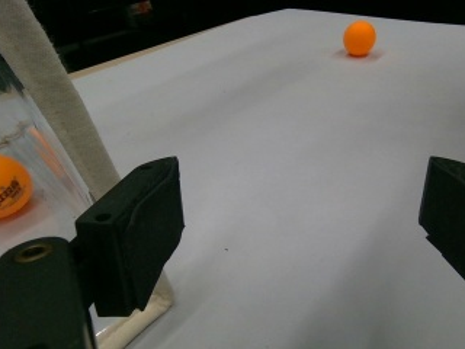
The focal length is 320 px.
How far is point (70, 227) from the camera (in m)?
0.192
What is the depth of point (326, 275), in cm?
16.0
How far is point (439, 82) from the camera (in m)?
0.339
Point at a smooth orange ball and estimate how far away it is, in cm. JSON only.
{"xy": [361, 32], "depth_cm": 38.2}
